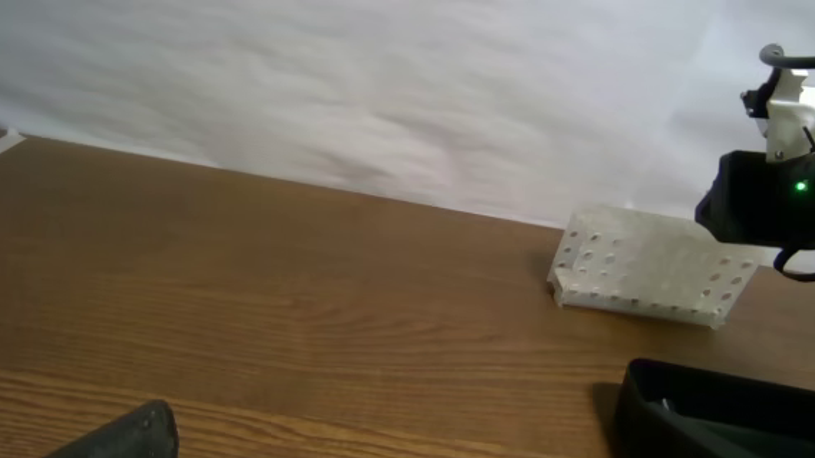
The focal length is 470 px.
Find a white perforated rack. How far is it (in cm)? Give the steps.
Location: (643, 264)
Endpoints: (557, 251), (748, 280)
Apparent size = √((748 - 557)² + (280 - 251)²) = 193 px
Real size ≈ 19.1 cm
Depth = focal length · real size / apparent size = 470 · 19.1 / 193 = 46.5 cm
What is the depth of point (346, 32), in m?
0.543
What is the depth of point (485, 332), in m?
0.419
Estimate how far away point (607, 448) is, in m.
0.326
